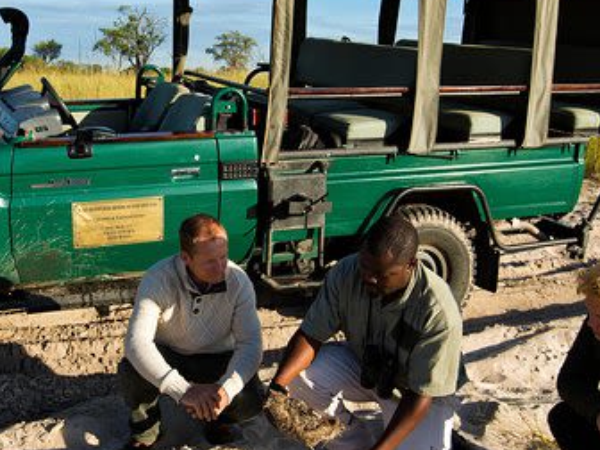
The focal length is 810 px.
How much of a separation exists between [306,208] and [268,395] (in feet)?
4.49

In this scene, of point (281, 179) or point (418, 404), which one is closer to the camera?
point (418, 404)

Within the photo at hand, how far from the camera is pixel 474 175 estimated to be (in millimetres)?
5545

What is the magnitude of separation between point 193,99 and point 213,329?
5.82ft

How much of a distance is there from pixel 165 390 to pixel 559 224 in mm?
3774

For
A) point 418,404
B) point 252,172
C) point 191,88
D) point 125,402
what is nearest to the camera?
point 418,404

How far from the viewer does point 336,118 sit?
5160 millimetres

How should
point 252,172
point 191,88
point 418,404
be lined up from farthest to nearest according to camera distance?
point 191,88
point 252,172
point 418,404

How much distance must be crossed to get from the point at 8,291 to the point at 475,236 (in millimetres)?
3238

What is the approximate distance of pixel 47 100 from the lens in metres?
5.00

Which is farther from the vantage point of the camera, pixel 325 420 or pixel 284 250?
pixel 284 250

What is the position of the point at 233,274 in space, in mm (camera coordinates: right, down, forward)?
(-315, 227, 3737)

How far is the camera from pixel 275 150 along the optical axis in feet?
15.7

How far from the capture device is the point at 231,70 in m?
14.7

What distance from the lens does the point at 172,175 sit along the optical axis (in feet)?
15.0

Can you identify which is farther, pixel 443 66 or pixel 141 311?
pixel 443 66

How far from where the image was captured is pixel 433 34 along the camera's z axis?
512 centimetres

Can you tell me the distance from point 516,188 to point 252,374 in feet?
9.27

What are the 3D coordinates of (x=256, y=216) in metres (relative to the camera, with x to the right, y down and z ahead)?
(-0.27, -0.05, 4.87)

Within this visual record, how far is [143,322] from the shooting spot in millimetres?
3546

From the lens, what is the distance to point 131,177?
4.48 metres

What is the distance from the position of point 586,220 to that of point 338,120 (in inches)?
85.2

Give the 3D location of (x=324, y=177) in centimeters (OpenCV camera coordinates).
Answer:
(14, -29, 496)
